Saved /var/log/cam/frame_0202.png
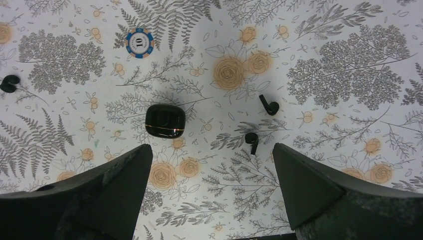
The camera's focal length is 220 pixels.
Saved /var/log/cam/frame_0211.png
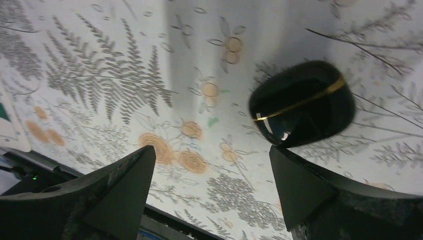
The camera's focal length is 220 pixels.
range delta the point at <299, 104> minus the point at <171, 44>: -4 centimetres
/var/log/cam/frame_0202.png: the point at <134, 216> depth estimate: 12 centimetres
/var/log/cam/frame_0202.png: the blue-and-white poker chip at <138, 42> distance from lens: 29 centimetres
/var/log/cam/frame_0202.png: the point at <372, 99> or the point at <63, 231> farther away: the point at <372, 99>
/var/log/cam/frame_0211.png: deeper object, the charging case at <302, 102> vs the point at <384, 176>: the point at <384, 176>
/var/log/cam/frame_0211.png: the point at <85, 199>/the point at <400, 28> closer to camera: the point at <85, 199>
